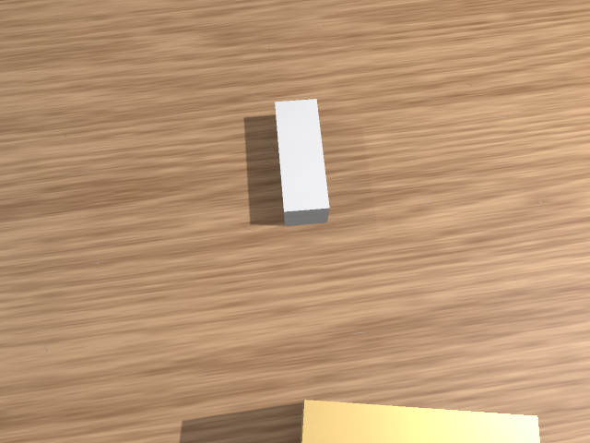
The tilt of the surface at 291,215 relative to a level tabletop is 89°.
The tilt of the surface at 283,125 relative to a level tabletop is 0°.
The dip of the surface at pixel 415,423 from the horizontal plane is 0°.
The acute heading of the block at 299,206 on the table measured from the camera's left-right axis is 85°.
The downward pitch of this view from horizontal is 69°.
